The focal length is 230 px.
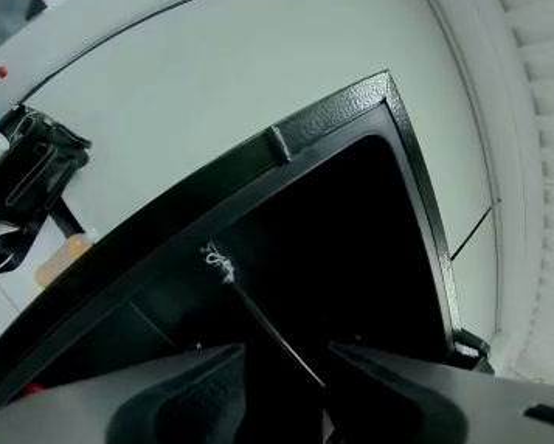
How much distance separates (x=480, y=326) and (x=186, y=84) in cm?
291.1

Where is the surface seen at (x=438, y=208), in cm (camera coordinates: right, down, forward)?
(14.8, -1.3, 18.8)

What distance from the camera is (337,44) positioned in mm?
826

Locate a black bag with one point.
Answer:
(17, 171)

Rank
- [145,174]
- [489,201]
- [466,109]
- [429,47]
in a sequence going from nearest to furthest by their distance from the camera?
[145,174]
[429,47]
[466,109]
[489,201]

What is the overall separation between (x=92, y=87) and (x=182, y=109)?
1.007 ft

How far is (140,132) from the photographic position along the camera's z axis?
64.2 centimetres

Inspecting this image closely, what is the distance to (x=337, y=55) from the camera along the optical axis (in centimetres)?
83.1

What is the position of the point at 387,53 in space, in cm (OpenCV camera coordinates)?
(51.4, -80.8, 91.8)

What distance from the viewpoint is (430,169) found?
1102 millimetres

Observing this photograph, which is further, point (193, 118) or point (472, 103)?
point (472, 103)

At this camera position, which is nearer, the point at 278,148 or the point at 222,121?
the point at 278,148

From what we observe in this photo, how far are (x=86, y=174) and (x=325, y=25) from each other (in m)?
1.036

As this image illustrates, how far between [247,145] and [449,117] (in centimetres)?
154.8

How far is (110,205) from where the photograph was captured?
63.4 cm

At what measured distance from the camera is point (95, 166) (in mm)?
606

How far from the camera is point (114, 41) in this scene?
1.892ft

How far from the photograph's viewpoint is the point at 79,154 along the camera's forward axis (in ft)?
1.694
